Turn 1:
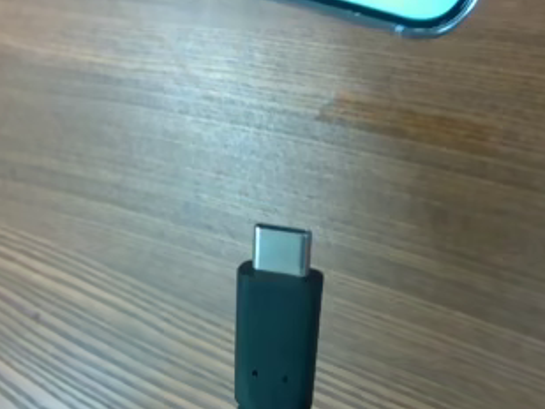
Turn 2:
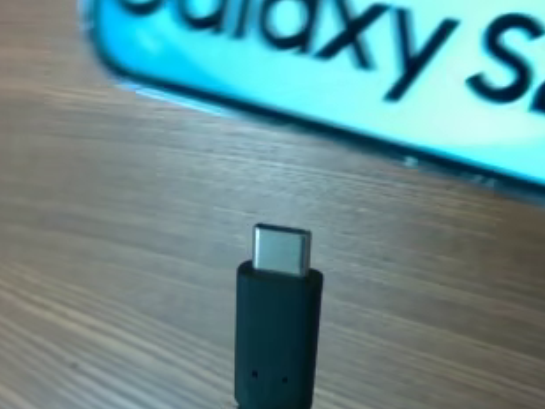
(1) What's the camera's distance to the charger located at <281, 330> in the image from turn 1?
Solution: 8.9 cm.
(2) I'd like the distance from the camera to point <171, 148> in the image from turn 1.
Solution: 35.4 cm.
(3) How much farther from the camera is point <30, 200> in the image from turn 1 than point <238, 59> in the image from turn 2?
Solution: 32.9 cm.
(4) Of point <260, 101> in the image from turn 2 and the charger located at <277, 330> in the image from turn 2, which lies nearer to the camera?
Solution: Point <260, 101> in the image from turn 2.
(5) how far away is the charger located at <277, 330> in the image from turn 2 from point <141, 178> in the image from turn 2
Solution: 28.8 cm.
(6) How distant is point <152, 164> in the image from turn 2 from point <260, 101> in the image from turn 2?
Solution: 30.4 cm.
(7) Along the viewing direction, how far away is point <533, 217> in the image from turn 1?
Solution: 26.5 cm.
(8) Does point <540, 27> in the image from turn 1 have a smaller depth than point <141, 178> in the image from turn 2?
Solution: Yes.
